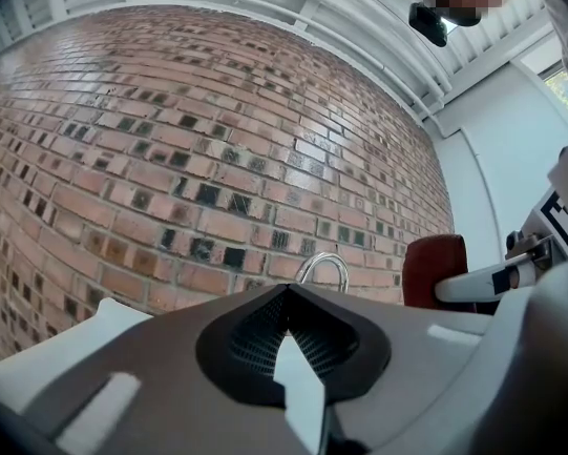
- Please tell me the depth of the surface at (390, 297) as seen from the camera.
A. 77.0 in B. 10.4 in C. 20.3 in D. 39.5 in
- C
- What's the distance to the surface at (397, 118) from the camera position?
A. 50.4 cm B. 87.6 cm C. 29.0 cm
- B
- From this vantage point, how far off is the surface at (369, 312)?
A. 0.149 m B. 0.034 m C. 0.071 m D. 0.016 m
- C
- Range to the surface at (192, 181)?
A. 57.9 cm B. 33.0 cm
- B
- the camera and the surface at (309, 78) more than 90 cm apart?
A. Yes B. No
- B
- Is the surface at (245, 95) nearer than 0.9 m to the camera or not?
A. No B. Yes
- B
